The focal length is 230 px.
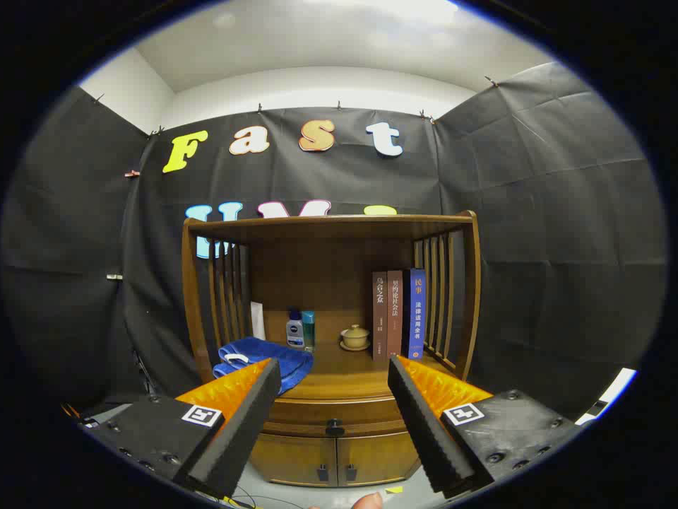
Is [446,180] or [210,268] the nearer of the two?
[210,268]

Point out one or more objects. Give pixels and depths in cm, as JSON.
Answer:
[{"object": "folded blue towel", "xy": [262, 353], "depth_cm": 45.7}, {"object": "brown wooden countertop", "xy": [338, 385], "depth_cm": 41.3}]

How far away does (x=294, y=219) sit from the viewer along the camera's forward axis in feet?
1.23

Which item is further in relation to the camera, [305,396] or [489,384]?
[489,384]

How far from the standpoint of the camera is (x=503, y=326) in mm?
746

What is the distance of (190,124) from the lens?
998 millimetres

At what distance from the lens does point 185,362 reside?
0.91 m

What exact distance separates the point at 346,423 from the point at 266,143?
1307mm

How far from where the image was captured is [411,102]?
114.4 centimetres

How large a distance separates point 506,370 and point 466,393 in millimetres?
1019

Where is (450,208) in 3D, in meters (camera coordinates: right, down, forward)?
(0.580, -0.276, 1.084)

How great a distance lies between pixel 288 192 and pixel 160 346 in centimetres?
116.5

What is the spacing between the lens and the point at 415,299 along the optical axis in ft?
1.72

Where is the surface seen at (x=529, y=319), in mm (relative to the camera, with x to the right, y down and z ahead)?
(741, 278, 633)

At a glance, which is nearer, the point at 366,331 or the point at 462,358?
the point at 462,358

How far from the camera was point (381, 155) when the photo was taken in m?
1.08

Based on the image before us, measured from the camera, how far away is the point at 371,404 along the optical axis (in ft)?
1.13

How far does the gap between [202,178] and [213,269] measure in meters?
0.84
